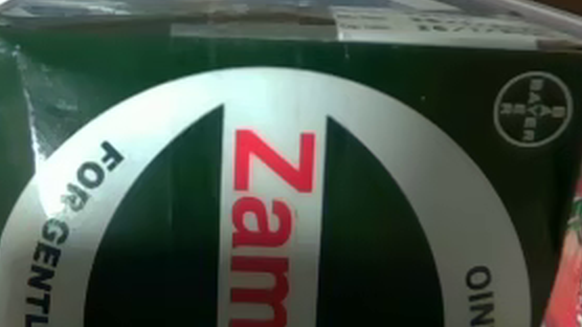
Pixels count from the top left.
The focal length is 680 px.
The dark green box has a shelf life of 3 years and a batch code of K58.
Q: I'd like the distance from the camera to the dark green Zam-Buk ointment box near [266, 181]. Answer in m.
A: It's roughly 0.066 metres from the lens.
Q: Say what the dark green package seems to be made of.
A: It seems to be made of thin cardboard with a shiny printed surface.
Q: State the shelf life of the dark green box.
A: 3 years
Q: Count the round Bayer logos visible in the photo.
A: There is one round Bayer logo.
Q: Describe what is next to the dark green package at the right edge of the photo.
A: A reddish-pink item with some green on it is next to the package.
